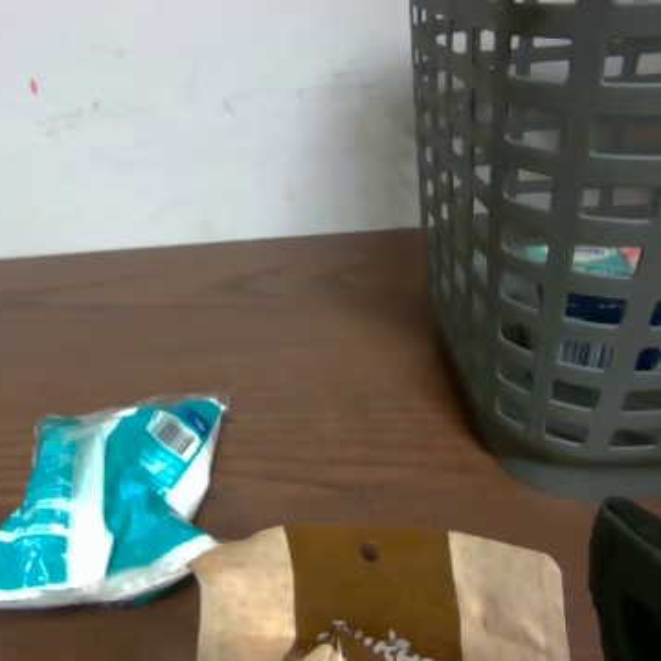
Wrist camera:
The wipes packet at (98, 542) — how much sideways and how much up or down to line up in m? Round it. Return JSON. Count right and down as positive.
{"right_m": -0.07, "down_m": 0.12}
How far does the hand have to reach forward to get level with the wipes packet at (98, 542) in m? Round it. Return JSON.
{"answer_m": 0.12}
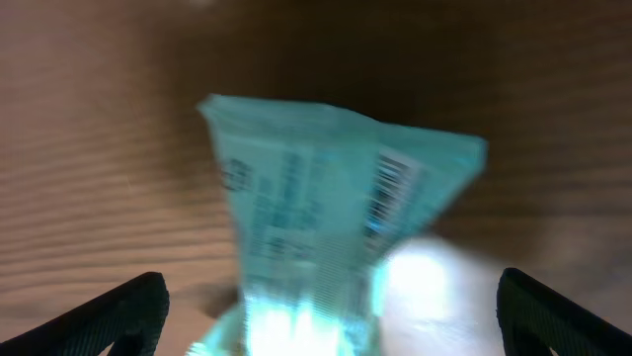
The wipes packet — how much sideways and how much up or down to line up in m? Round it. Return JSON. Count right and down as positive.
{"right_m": 0.01, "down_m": -0.03}
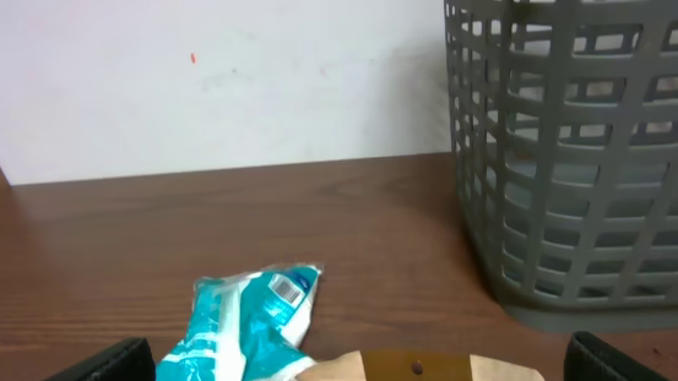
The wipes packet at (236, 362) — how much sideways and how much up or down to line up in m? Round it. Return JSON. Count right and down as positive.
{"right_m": -0.07, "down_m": 0.12}
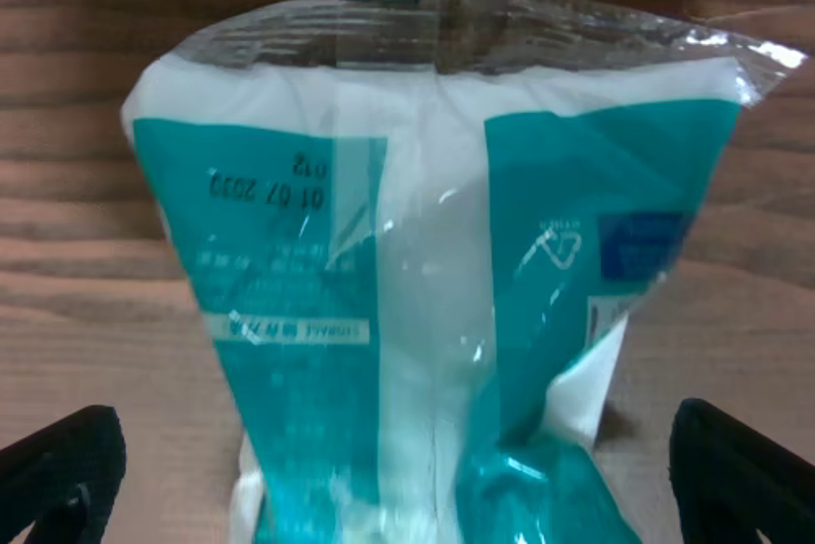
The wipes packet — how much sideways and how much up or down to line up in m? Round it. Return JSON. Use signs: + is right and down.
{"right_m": 0.01, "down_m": -0.05}
